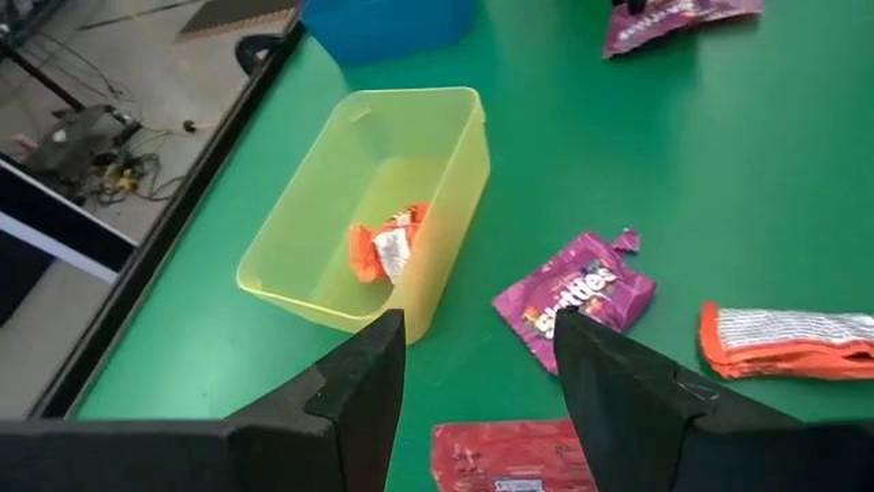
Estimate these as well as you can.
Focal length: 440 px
For the magenta packet seen at column 583, row 279, what's the left/right correction for the gripper? Reply in plain English.
Answer:
For the magenta packet seen at column 583, row 279: 8 centimetres to the right.
find the forward offset of the magenta packet seen at column 583, row 279 from the fingertips along the approach axis
Tell me briefly.
Answer:
15 centimetres along the approach axis.
